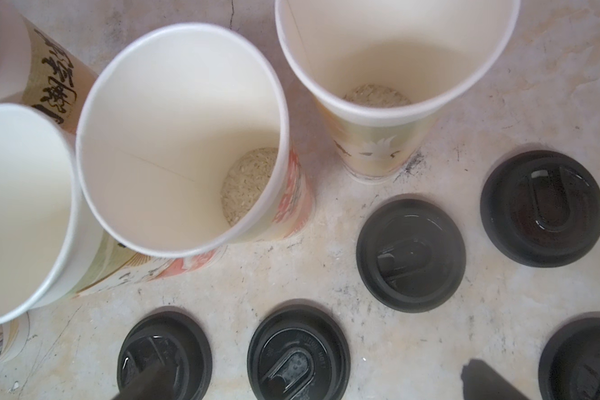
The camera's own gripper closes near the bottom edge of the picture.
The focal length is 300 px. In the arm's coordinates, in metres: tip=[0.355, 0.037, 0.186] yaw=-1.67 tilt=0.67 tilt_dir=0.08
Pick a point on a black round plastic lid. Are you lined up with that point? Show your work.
Black round plastic lid: at (299, 348)
Spot straight below the gripper: (342, 320)
Offset right in the picture ≈ -0.035 m
Offset up in the picture ≈ -0.021 m
Picture right, in the arm's axes = (cos(yaw), sin(yaw)) = (cos(-1.67), sin(-1.67)) = (-0.099, -0.995)
Picture up, in the arm's axes = (-sin(yaw), cos(yaw)) = (0.995, -0.099)
Move = offset right · picture right + offset up · picture up = -0.035 · (-0.099, -0.995) + (-0.021) · (0.995, -0.099) = (-0.017, 0.037) m
Goal = tip + move = (0.355, 0.037) + (-0.017, 0.037) = (0.338, 0.074) m
Distance to move = √((-0.017)² + 0.037²) = 0.041 m
Lined up (within 0.02 m)? 0.041 ≥ 0.02, so no
